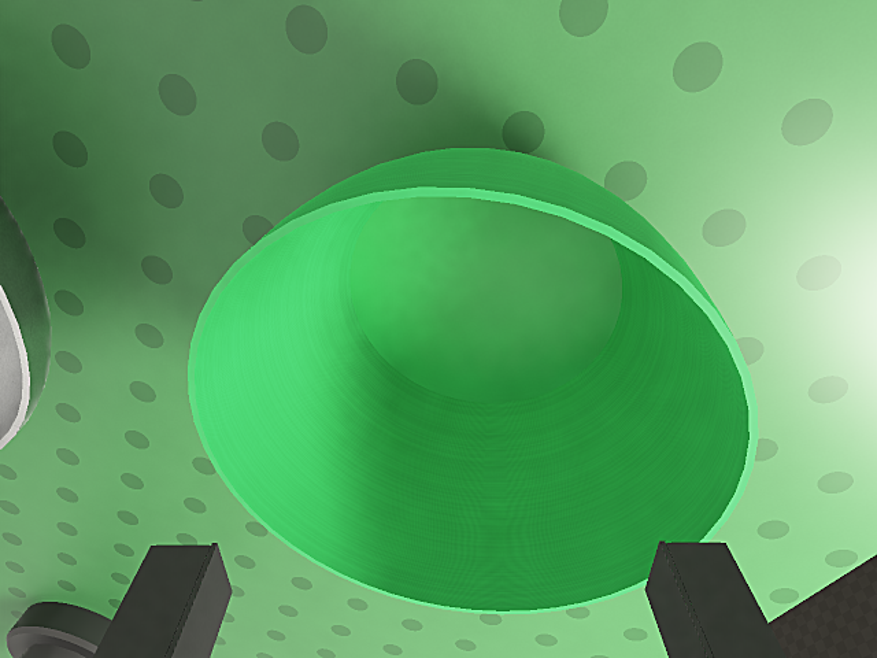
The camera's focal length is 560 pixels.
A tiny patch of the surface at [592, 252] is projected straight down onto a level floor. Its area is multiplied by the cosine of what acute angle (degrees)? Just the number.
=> 0
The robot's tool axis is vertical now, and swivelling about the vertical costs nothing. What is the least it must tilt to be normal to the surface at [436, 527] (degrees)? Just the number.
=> 82
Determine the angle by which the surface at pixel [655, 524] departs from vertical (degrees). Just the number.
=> 4
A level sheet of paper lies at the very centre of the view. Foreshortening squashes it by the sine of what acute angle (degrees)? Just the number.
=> 56
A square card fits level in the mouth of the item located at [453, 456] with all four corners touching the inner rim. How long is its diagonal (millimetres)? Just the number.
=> 129
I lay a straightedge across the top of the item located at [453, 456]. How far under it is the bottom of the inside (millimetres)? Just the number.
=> 76
